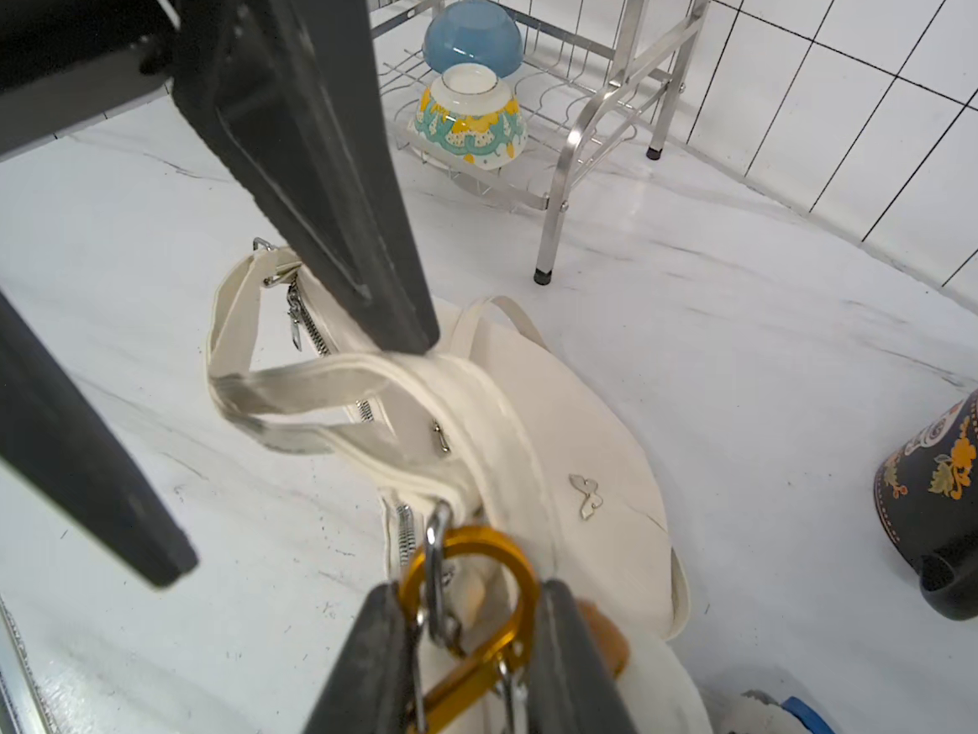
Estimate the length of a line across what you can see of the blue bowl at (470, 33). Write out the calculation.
Physical size ≈ 10.5 cm
Edges: (426, 34), (522, 41)
Apparent size = √((522 − 426)² + (41 − 34)²) = 96 px
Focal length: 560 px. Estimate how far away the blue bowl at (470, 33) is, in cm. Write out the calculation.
Distance from the camera = focal length × physical size ÷ apparent size = 560 × 10.5 ÷ 96 = 61.2 cm
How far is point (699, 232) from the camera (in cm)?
55.8
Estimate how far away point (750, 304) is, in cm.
50.4
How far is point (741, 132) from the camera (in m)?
0.627
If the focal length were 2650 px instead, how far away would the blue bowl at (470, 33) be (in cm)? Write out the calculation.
Distance from the camera = focal length × physical size ÷ apparent size = 2650 × 10.5 ÷ 96 = 289.8 cm
